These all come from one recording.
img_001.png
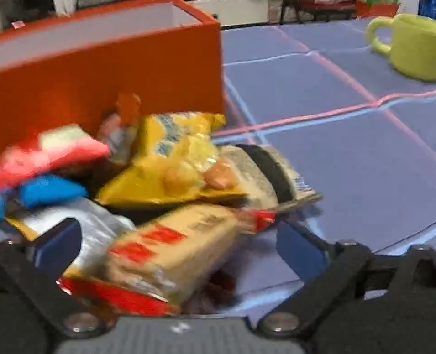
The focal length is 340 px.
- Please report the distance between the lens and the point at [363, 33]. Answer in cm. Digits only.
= 55.4
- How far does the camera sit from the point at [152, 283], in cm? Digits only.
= 13.5
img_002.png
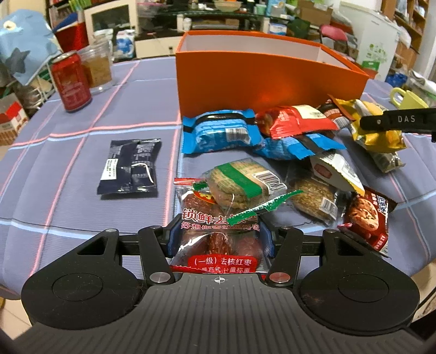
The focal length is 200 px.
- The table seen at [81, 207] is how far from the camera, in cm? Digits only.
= 18.1
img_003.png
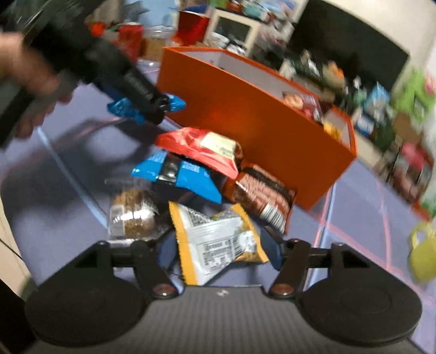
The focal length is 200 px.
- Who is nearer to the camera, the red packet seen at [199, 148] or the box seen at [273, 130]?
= red packet
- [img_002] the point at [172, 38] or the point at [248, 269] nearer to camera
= point at [248, 269]
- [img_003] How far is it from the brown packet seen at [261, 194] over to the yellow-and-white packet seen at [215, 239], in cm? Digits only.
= 9.6
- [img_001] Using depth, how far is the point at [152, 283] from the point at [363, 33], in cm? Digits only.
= 60.0
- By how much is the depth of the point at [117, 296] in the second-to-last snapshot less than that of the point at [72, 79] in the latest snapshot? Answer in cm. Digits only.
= 6.5
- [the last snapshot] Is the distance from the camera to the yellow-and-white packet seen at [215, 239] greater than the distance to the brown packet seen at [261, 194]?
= No.
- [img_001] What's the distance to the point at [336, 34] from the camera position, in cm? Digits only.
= 54.5
